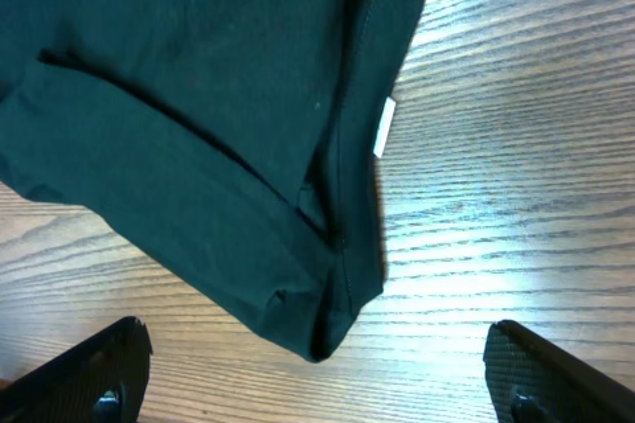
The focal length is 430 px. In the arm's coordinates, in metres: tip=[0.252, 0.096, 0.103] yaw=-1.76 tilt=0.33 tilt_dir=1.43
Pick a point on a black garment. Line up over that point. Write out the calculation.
Black garment: at (156, 81)
Spot straight below the gripper: (401, 159)
Offset right in the image ≈ -0.123 m
Offset up in the image ≈ 0.027 m
Image right, in the arm's axes = (cos(yaw), sin(yaw)) = (cos(-1.76), sin(-1.76)) = (-0.188, -0.982)
Image up, in the arm's axes = (-sin(yaw), cos(yaw)) = (0.982, -0.188)
Move = offset right * image right + offset up * image up = -0.123 * (-0.188, -0.982) + 0.027 * (0.982, -0.188) = (0.050, 0.116) m
New position = tip + move = (0.252, 0.096) + (0.050, 0.116) = (0.302, 0.212) m
Length of the move = sqrt(0.050^2 + 0.116^2) = 0.126 m
Already lined up (within 0.02 m)? 0.126 >= 0.02, so no
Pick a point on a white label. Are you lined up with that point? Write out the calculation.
White label: at (389, 101)
Spot straight below the gripper: (401, 159)
Offset right in the image ≈ -0.008 m
Offset up in the image ≈ 0.026 m
Image right, in the arm's axes = (cos(yaw), sin(yaw)) = (cos(-1.76), sin(-1.76)) = (-0.188, -0.982)
Image up, in the arm's axes = (-sin(yaw), cos(yaw)) = (0.982, -0.188)
Move = offset right * image right + offset up * image up = -0.008 * (-0.188, -0.982) + 0.026 * (0.982, -0.188) = (0.027, 0.003) m
New position = tip + move = (0.252, 0.096) + (0.027, 0.003) = (0.279, 0.099) m
Length of the move = sqrt(0.027^2 + 0.003^2) = 0.027 m
Lined up (within 0.02 m)? 0.027 >= 0.02, so no
